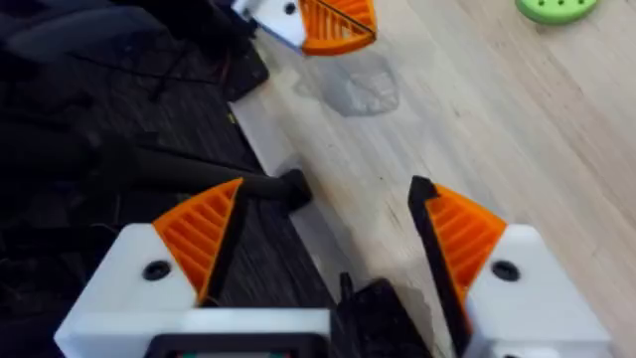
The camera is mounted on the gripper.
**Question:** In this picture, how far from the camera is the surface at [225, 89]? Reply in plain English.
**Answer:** The distance between the lens and the surface at [225, 89] is 50 cm.

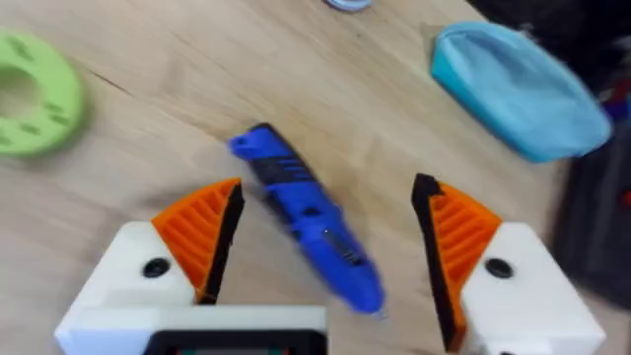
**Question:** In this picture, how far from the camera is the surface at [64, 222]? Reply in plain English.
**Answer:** The distance between the lens and the surface at [64, 222] is 28 cm.

